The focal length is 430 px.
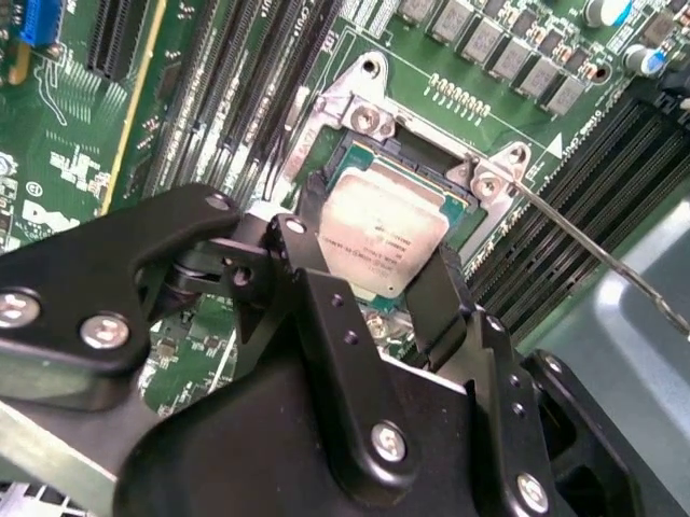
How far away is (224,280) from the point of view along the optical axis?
0.356ft

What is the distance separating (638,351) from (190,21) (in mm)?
175

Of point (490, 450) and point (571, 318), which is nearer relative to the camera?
point (490, 450)

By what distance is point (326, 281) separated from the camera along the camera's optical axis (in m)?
0.090

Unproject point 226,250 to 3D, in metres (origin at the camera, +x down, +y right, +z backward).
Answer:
(-0.001, -0.028, -0.104)

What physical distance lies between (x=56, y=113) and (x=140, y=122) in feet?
0.150

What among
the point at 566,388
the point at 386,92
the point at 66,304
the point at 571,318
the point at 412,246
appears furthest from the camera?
the point at 571,318

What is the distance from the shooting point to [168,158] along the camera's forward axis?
136 mm

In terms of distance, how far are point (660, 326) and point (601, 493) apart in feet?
0.274

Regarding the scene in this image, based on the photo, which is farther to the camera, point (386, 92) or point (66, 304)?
point (386, 92)

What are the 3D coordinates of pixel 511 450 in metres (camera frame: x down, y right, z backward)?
(0.034, 0.030, -0.075)

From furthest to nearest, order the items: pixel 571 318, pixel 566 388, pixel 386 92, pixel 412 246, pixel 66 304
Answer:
pixel 571 318 → pixel 412 246 → pixel 386 92 → pixel 566 388 → pixel 66 304

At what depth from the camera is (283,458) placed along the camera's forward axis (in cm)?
6.0

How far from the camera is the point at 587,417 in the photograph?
0.098 m

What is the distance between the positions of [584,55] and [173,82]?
0.393ft

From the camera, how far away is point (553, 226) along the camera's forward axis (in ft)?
0.498

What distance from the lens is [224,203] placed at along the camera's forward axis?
0.349ft

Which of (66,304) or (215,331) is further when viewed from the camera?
(215,331)

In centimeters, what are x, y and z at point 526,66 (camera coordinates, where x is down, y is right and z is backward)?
(-5.5, 5.3, -12.3)

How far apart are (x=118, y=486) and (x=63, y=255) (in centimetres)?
3.8

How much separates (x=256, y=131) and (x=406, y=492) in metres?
0.109

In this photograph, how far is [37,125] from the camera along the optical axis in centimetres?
13.3

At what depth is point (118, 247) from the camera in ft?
0.256
